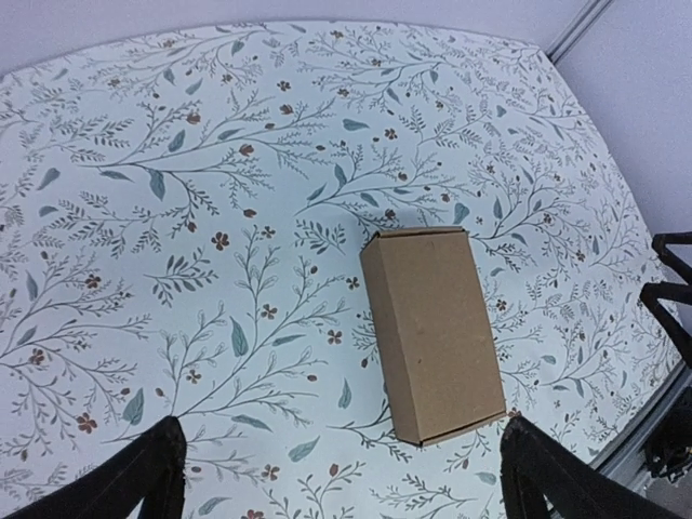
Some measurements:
> How far would the fingers have to move in a straight line to touch the brown box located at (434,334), in centimeters? Just the number.
22
